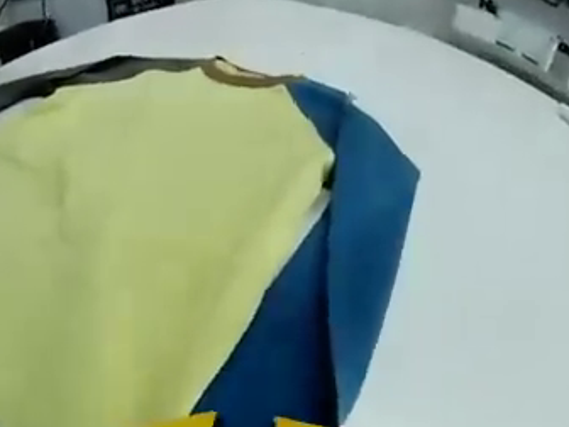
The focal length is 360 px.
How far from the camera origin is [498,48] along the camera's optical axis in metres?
1.61

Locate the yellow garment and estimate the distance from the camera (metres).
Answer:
(93, 236), 0.201 metres

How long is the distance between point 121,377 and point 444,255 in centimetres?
21.7

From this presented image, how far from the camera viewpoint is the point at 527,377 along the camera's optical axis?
0.556 ft

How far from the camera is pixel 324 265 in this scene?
210 millimetres

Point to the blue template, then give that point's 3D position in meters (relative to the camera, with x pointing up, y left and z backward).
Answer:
[358,236], at (-0.014, -0.048, -0.228)

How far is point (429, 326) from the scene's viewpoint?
190 millimetres

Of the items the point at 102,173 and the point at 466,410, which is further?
the point at 102,173

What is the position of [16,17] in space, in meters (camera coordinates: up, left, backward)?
(1.665, 2.021, -1.937)

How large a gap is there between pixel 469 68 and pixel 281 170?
0.70 metres

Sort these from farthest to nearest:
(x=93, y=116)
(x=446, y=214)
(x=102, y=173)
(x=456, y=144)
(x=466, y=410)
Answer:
(x=456, y=144), (x=93, y=116), (x=446, y=214), (x=102, y=173), (x=466, y=410)

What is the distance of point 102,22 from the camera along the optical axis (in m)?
1.80

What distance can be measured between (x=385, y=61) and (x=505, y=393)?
55.3cm

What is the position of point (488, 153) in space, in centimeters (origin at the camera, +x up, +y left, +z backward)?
(7.7, -24.6, -37.8)

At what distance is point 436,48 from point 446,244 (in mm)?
766

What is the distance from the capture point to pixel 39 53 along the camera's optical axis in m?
0.52

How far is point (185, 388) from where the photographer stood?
0.14m

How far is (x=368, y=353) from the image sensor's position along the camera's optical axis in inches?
6.77

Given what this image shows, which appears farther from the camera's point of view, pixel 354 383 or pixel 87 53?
pixel 87 53
